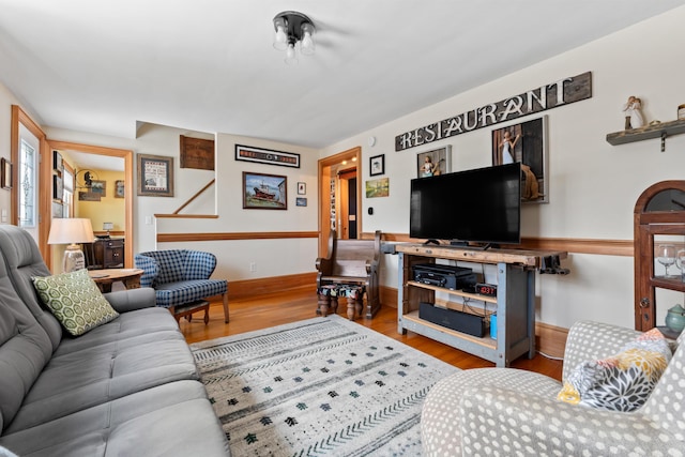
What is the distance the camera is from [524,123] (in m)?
2.26

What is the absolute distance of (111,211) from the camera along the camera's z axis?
6.24 meters

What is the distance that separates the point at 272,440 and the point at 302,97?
2657 millimetres

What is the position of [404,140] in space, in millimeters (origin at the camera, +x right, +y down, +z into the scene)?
(700, -998, 3281)

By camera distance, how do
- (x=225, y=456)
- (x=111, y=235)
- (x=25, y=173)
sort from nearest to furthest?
(x=225, y=456)
(x=25, y=173)
(x=111, y=235)

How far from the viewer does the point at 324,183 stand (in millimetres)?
4859

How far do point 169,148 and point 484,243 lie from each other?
4328 mm

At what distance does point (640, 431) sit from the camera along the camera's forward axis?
21.5 inches

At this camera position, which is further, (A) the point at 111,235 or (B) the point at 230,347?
(A) the point at 111,235

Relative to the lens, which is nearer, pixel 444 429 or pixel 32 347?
pixel 444 429

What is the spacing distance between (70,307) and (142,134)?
3.27 metres

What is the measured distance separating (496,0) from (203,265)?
3171 millimetres

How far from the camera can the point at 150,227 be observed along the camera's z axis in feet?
13.2

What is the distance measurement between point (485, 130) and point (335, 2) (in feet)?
5.44

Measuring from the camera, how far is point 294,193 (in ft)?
14.8

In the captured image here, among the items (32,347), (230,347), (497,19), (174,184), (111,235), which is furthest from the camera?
(111,235)

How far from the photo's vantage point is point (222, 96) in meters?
2.72

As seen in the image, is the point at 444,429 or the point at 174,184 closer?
the point at 444,429

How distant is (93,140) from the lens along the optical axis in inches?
146

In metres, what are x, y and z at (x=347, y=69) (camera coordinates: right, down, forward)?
(0.04, -1.24, 2.24)

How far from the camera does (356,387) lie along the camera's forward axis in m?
1.71

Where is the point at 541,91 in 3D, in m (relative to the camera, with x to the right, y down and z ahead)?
(1.50, -1.03, 2.18)

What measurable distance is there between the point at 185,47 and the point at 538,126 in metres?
2.59
